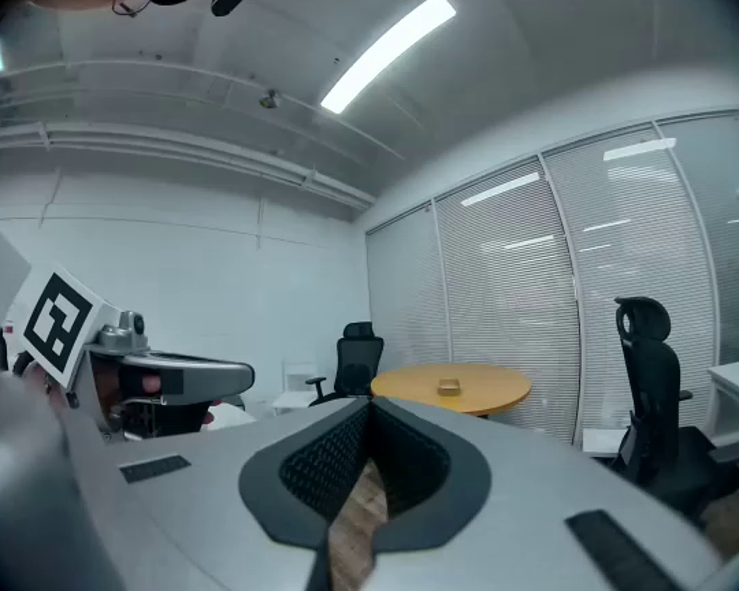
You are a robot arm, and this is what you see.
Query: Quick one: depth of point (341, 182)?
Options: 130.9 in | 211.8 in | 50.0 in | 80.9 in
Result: 80.9 in
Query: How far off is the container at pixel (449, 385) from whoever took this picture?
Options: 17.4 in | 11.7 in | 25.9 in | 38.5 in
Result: 38.5 in
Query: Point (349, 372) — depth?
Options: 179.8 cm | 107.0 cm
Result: 179.8 cm
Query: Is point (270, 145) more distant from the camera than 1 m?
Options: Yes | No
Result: Yes
